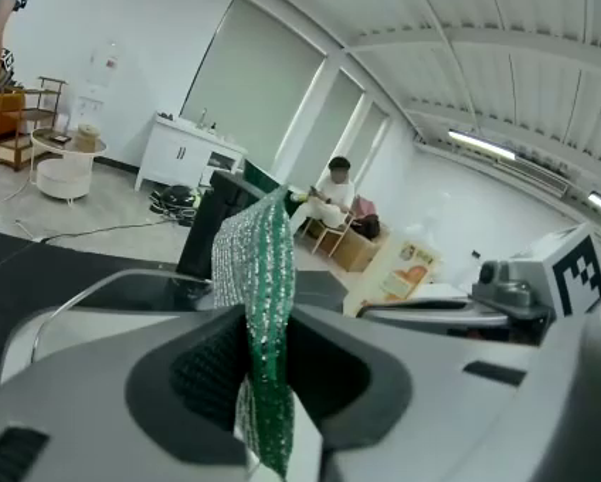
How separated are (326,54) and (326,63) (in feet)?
0.42

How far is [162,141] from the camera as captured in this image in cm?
156.5

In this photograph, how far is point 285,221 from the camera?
10.5 centimetres

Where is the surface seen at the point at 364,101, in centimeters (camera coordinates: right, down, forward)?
(116.6, -226.3, 309.6)

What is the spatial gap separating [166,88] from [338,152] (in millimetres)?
2731

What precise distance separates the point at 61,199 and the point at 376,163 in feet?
14.95

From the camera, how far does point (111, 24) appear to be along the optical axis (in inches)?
33.27

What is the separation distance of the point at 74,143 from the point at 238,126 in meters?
1.86

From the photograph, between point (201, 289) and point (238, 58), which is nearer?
point (201, 289)

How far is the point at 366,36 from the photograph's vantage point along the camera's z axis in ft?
6.55

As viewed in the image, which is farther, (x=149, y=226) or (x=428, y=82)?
(x=428, y=82)

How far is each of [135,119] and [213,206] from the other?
2.34m

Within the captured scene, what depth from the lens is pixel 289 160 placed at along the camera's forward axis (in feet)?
9.75

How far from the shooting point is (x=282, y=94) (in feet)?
7.93

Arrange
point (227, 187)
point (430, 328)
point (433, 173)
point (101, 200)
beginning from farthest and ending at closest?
point (433, 173)
point (101, 200)
point (227, 187)
point (430, 328)

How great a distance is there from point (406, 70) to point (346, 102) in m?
1.04

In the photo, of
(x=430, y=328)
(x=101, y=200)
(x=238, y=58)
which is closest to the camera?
(x=430, y=328)

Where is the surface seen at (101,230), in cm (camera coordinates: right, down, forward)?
(-132.7, -1.7, 106.9)

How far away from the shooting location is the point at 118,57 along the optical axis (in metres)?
1.05

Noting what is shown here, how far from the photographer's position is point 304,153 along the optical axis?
309.3cm

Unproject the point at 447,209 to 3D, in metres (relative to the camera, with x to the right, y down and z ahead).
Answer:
(2.969, -0.536, 4.001)

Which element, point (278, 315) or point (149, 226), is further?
point (149, 226)

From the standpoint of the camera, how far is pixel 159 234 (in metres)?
1.42
